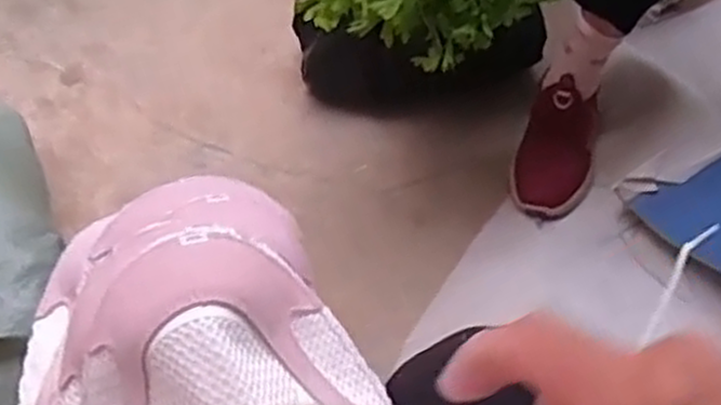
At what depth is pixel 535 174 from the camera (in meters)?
0.972

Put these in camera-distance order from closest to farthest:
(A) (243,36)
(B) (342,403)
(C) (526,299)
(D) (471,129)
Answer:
(B) (342,403) → (C) (526,299) → (D) (471,129) → (A) (243,36)

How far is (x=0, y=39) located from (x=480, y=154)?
0.645m

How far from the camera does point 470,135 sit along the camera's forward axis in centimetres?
101.7

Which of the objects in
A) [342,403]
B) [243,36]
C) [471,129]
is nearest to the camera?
[342,403]

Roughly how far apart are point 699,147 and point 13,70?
85.7cm

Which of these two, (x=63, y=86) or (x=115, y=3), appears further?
(x=115, y=3)

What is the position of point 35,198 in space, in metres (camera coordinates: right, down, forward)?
(-0.300, -0.005, 0.803)

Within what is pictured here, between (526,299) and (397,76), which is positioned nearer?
(526,299)

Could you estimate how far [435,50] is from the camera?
2.705 feet

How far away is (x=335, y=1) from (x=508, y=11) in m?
0.182

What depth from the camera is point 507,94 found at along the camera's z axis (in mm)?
1054

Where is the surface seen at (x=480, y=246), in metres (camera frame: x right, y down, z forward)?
(0.136, 0.050, 0.951)

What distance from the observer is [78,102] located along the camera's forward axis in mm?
1056

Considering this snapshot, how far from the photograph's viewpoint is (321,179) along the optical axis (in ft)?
3.249

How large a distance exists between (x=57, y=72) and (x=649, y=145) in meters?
0.742

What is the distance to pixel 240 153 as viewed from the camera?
39.54 inches

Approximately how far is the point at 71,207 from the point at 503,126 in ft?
1.668

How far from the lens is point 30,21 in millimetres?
1151

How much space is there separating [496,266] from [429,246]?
0.081 m

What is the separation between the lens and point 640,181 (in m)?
0.968

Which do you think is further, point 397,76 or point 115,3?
point 115,3

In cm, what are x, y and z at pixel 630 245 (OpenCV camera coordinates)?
(31.2, 5.0, 95.8)
